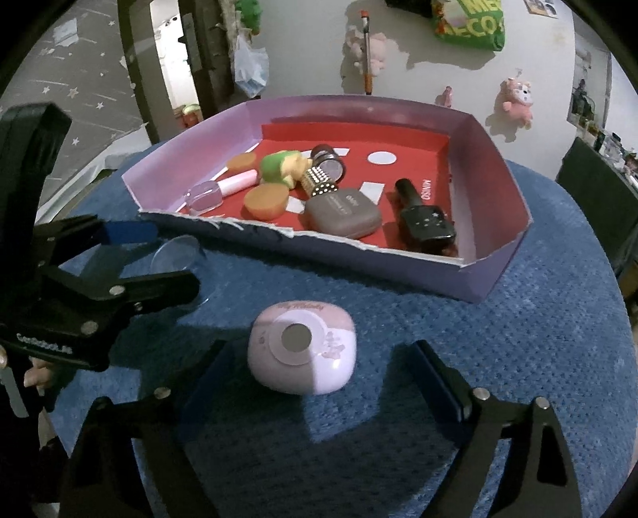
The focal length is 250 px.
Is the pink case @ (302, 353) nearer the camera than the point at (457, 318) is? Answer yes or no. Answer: Yes.
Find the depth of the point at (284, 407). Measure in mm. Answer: Its depth is about 106 mm.
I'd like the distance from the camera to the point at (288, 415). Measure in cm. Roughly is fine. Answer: It's 10 cm away.
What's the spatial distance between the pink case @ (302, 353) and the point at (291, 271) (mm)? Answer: I get 71 mm.
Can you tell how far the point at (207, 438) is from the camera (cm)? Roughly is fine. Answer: 10 cm.
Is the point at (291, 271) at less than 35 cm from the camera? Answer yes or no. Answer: Yes.
